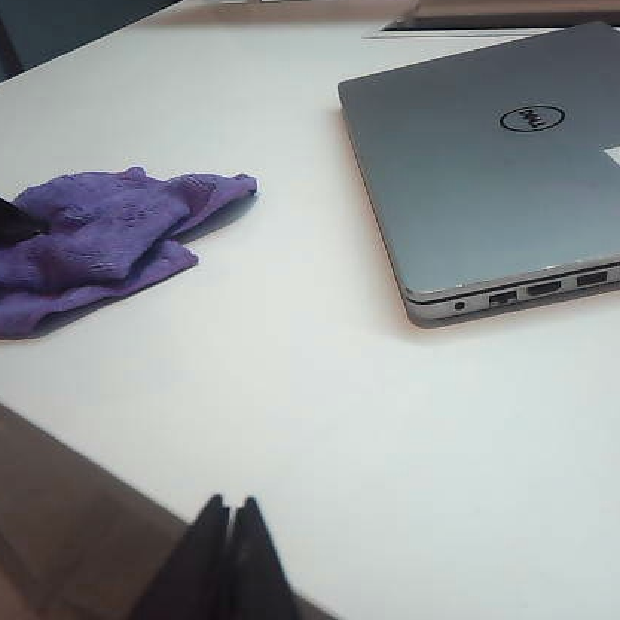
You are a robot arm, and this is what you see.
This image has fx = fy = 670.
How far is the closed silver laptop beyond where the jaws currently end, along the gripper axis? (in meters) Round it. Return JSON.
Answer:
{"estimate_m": 0.32}
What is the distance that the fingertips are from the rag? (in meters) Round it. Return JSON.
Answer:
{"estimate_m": 0.34}
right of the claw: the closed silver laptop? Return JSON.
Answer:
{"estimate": true}
